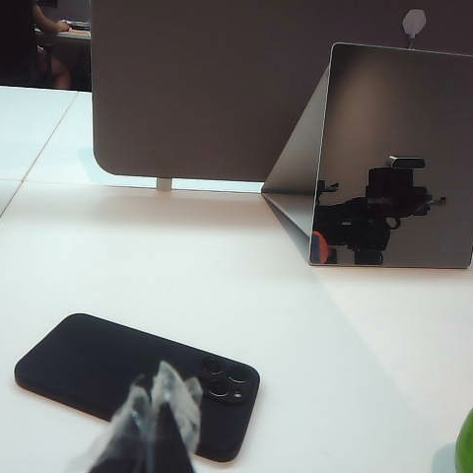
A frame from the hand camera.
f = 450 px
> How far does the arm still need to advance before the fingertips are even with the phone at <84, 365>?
6.7 in
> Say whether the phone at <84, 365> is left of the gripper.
Yes
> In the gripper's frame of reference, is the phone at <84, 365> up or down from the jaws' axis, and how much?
6.1 in down
